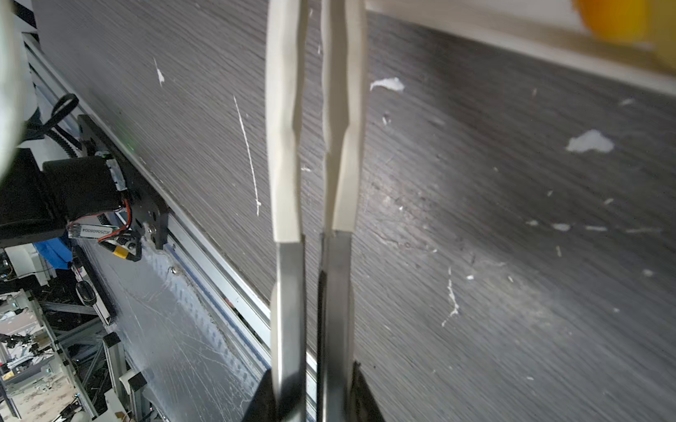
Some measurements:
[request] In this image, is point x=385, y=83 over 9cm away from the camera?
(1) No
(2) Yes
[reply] 2
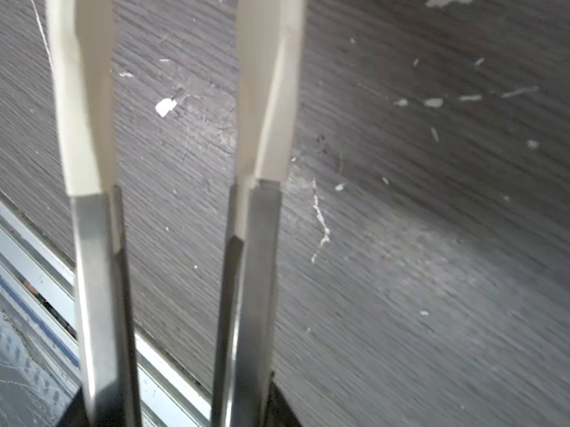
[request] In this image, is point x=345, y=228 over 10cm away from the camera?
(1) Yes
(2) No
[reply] 1
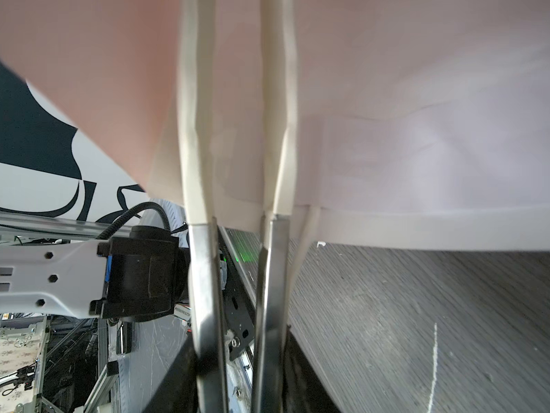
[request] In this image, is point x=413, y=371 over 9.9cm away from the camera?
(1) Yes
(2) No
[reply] 1
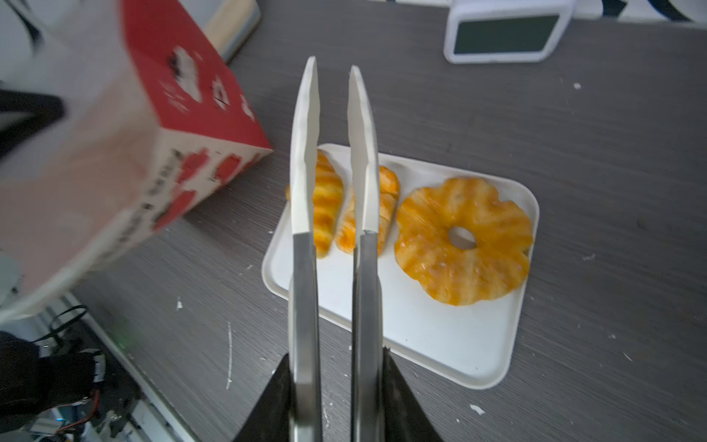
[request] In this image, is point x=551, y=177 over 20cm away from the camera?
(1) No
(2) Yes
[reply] 2
